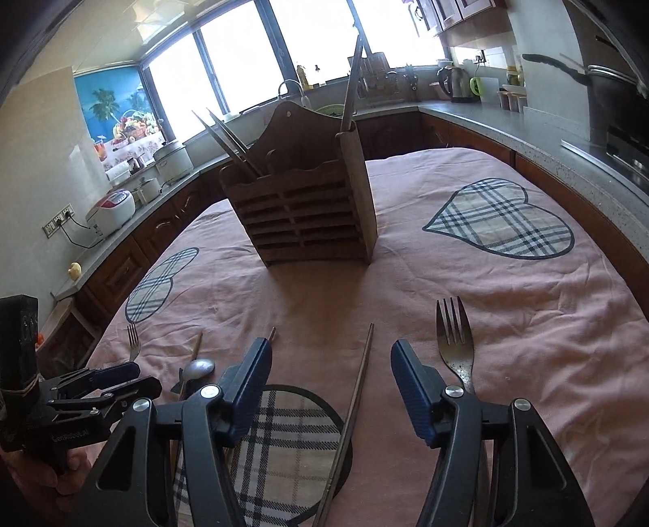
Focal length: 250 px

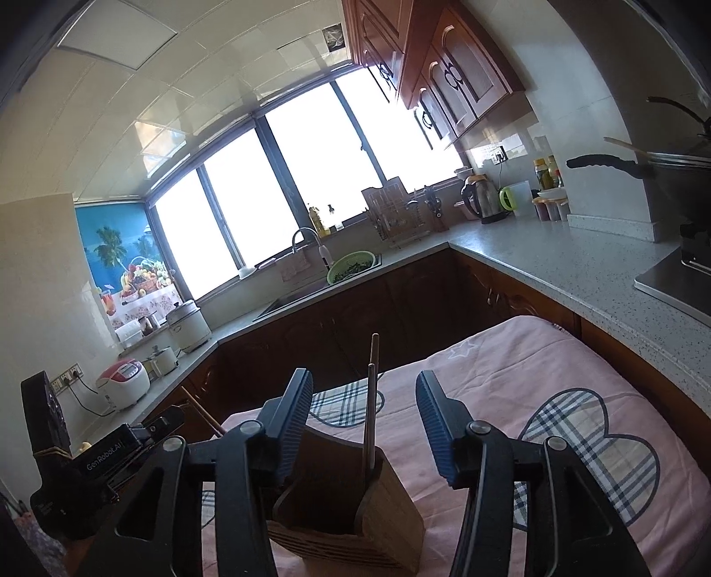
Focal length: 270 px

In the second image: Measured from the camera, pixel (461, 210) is 174 centimeters away.
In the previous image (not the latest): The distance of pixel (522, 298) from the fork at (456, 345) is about 8 centimeters.
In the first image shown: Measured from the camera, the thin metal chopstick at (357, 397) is 16 centimeters away.
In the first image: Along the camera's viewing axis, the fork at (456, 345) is 17 centimeters out.
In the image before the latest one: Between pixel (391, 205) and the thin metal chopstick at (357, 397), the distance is 26 centimeters.
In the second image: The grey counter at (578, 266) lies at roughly 43 centimeters from the camera.
